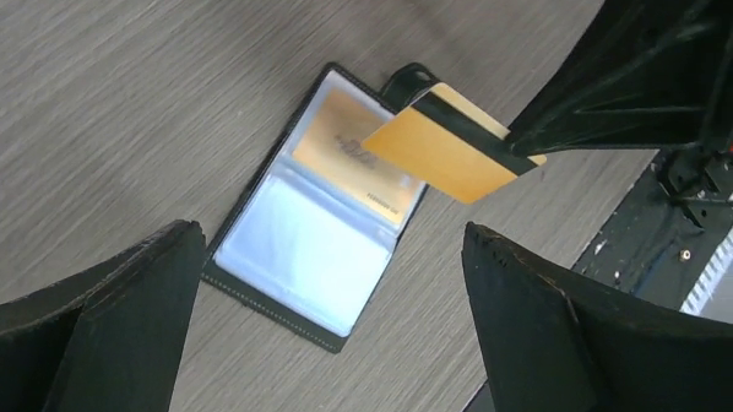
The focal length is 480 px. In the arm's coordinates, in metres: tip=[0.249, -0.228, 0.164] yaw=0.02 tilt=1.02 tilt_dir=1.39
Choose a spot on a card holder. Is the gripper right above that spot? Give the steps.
Card holder: at (300, 250)
Spot straight below the gripper: (255, 230)
Error right in the image ≈ 0.028 m
Error up in the image ≈ -0.013 m
Image right, in the arm's axes = (cos(yaw), sin(yaw)) = (cos(0.02), sin(0.02)) = (1.000, 0.020)
Image up, in the arm's axes = (-sin(yaw), cos(yaw)) = (-0.020, 1.000)
Move = error right * image right + error up * image up = 0.028 * (1.000, 0.020) + (-0.013) * (-0.020, 1.000) = (0.028, -0.012) m
Target = tip + move = (0.249, -0.228) + (0.028, -0.012) = (0.277, -0.240) m
Length of the move = sqrt(0.028^2 + (-0.012)^2) = 0.030 m
Lined up (within 0.02 m)? 0.030 >= 0.02, so no
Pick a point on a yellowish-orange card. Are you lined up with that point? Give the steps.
Yellowish-orange card: at (443, 139)
Spot straight below the gripper: (255, 230)
Error right in the image ≈ 0.076 m
Error up in the image ≈ 0.043 m
Image right, in the arm's axes = (cos(yaw), sin(yaw)) = (cos(0.02), sin(0.02)) = (1.000, 0.020)
Image up, in the arm's axes = (-sin(yaw), cos(yaw)) = (-0.020, 1.000)
Move = error right * image right + error up * image up = 0.076 * (1.000, 0.020) + 0.043 * (-0.020, 1.000) = (0.075, 0.045) m
Target = tip + move = (0.249, -0.228) + (0.075, 0.045) = (0.324, -0.183) m
Length of the move = sqrt(0.075^2 + 0.045^2) = 0.087 m
Lined up (within 0.02 m)? 0.087 >= 0.02, so no
